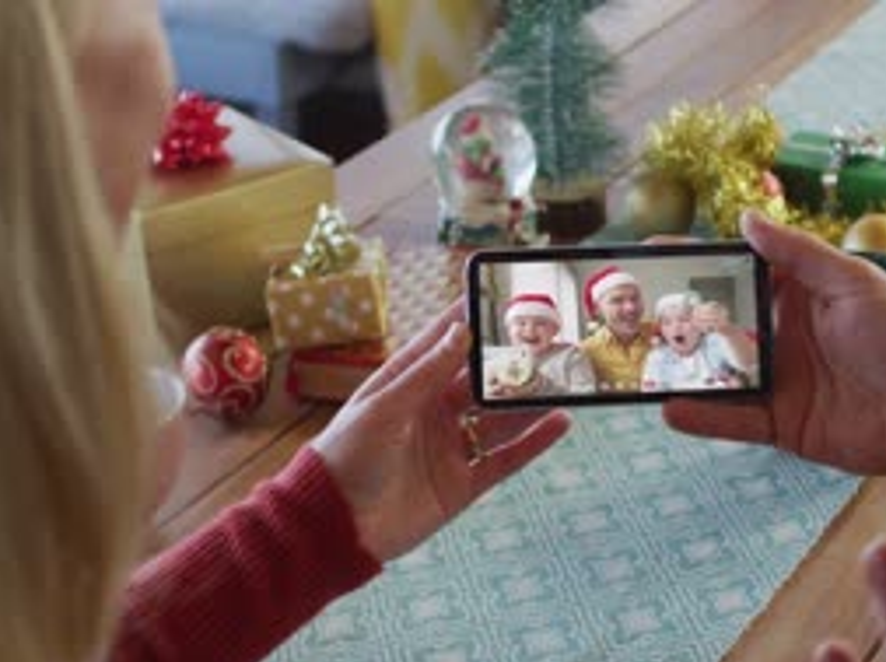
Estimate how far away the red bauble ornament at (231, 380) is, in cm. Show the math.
Edge pixels: (225, 326), (225, 421)
Actual size ~ 6.6 cm
Apparent size = 421 - 326 = 95 px
Focal length ~ 1650 px
Depth = focal length * actual size / apparent size = 1650 * 6.6 / 95 = 114.6 cm
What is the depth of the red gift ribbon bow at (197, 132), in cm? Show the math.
Edge pixels: (184, 90), (184, 171)
Actual size ~ 6.3 cm
Apparent size = 171 - 90 = 81 px
Depth = focal length * actual size / apparent size = 1650 * 6.3 / 81 = 128.3 cm
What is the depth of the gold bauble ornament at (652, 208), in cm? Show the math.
Edge pixels: (620, 204), (694, 204)
Actual size ~ 6.1 cm
Apparent size = 694 - 620 = 74 px
Depth = focal length * actual size / apparent size = 1650 * 6.1 / 74 = 136.0 cm
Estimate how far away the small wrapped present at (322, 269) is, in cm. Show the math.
Edge pixels: (326, 202), (326, 347)
Actual size ~ 10.2 cm
Apparent size = 347 - 202 = 145 px
Depth = focal length * actual size / apparent size = 1650 * 10.2 / 145 = 116.1 cm
